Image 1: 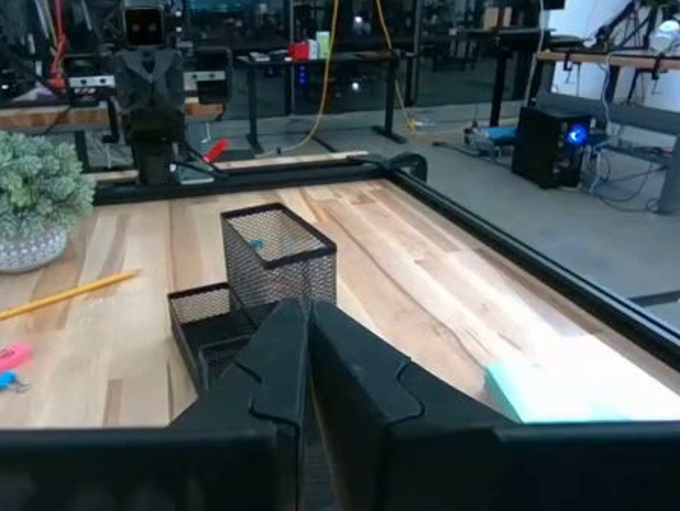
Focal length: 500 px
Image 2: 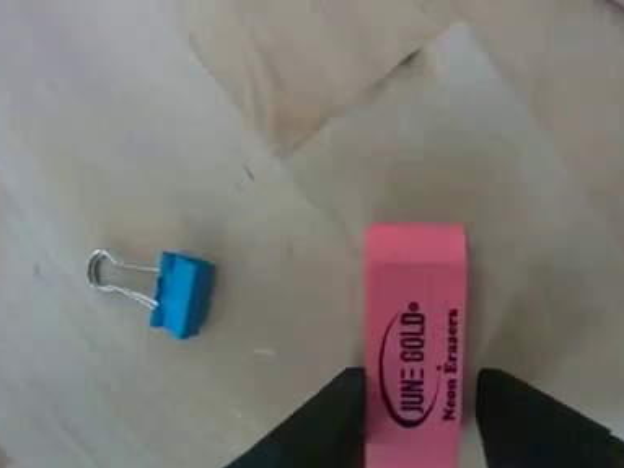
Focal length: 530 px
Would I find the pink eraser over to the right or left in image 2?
right

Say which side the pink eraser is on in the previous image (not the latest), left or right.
left

